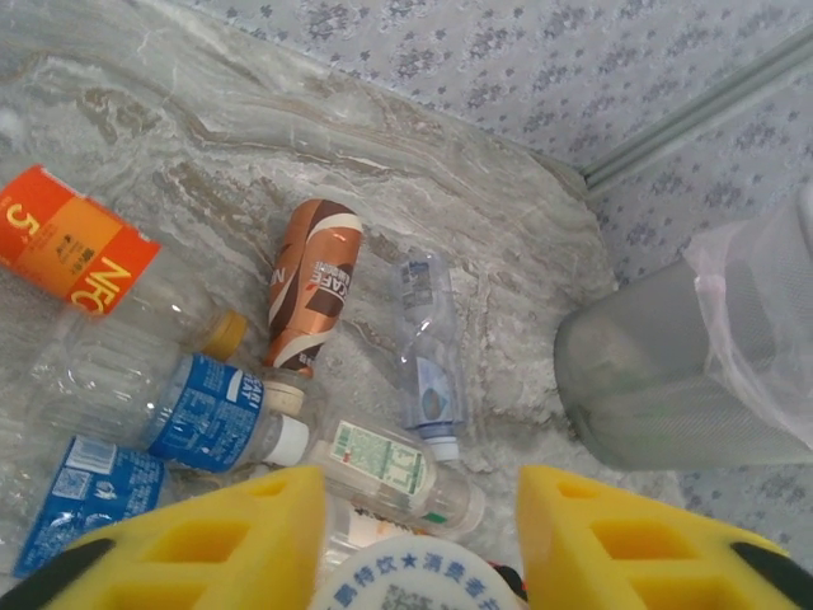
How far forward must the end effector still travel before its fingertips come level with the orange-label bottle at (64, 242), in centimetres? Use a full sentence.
Projected onto the approach axis, the distance from the fingertips to the orange-label bottle at (64, 242) comes to 18.3 centimetres.
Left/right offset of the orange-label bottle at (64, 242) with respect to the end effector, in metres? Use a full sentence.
The horizontal offset in the image from the tool tip to the orange-label bottle at (64, 242) is 0.191 metres to the left.
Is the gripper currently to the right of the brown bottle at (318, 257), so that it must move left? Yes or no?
yes
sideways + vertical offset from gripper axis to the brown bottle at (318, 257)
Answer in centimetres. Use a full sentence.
The sideways and vertical offset from the gripper's axis to the brown bottle at (318, 257) is 7.4 centimetres to the left and 5.5 centimetres down.
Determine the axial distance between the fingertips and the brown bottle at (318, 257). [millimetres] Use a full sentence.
Along where the gripper points, the separation between its tips and the brown bottle at (318, 257) is 278 millimetres.
